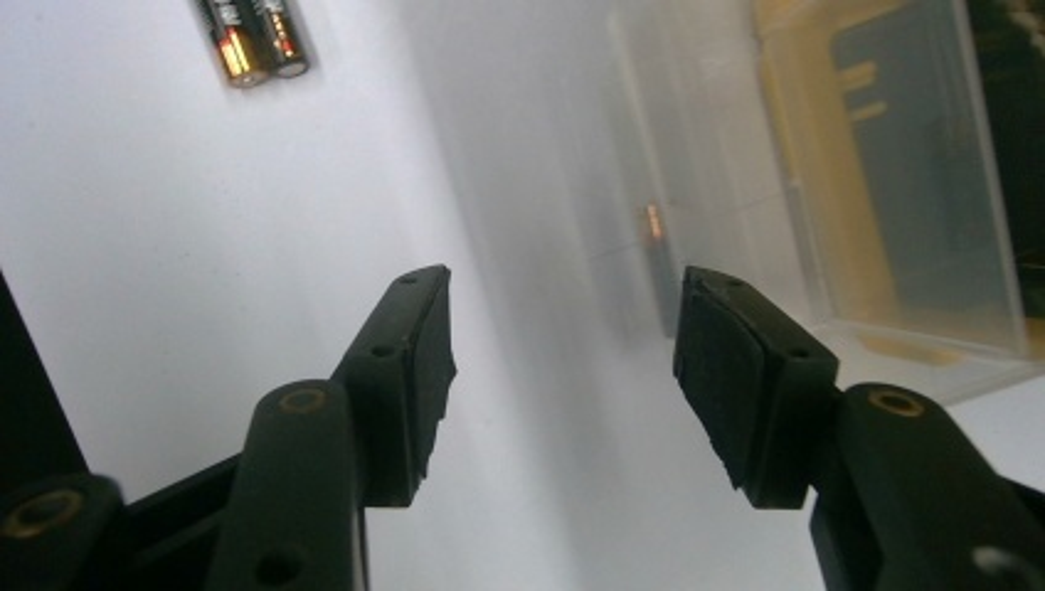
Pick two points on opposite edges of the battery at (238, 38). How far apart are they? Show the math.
Real size: about 1.5 cm
Endpoints: (215, 46), (257, 32)
Size in pixels = sqrt((257 - 215)^2 + (46 - 32)^2) = 44 px
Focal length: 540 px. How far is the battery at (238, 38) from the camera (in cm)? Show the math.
Depth = focal length * real size / size in pixels = 540 * 1.5 / 44 = 18.4 cm
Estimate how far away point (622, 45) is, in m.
0.217
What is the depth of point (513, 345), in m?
0.222
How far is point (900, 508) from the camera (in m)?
0.053
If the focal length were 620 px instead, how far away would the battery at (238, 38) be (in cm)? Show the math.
Depth = focal length * real size / size in pixels = 620 * 1.5 / 44 = 21.1 cm
